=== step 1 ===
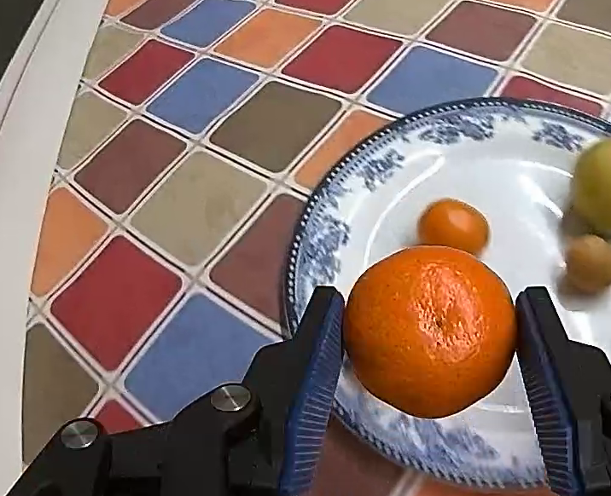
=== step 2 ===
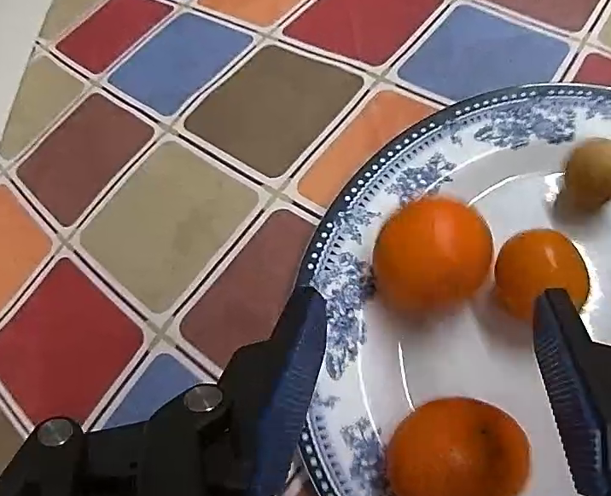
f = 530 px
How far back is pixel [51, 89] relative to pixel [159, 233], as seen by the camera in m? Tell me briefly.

Close to 0.07 metres.

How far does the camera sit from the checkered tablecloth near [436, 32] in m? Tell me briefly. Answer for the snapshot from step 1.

The depth is 0.36 metres.

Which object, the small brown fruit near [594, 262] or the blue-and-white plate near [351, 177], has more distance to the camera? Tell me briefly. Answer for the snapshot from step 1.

It would be the blue-and-white plate.

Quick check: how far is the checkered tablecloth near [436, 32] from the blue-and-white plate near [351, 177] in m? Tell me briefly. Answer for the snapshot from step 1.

I'd say 0.16 metres.

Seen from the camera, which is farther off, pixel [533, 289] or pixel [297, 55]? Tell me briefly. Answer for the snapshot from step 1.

My answer is pixel [297, 55].

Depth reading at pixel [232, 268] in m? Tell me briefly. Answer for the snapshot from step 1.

Close to 0.28 metres.

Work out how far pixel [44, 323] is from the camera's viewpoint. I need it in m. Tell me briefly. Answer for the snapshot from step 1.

Around 0.29 metres.

